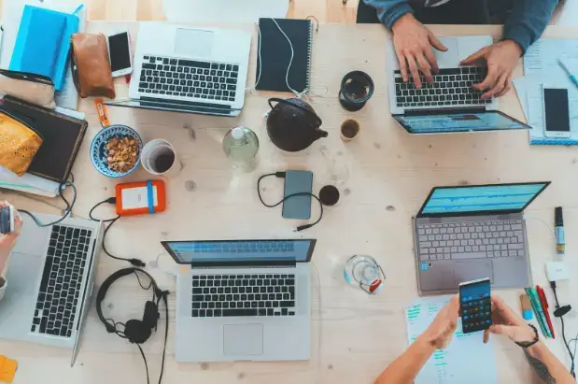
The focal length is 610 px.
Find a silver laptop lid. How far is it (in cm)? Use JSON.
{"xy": [239, 252], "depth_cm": 151.5}
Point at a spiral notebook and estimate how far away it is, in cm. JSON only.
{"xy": [283, 54], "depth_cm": 168.5}
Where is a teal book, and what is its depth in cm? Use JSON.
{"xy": [44, 43], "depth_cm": 163.4}
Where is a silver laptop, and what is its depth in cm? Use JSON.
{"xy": [242, 299], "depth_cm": 156.7}
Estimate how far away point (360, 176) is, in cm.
165.3
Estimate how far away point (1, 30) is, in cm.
165.0
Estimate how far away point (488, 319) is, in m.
1.507
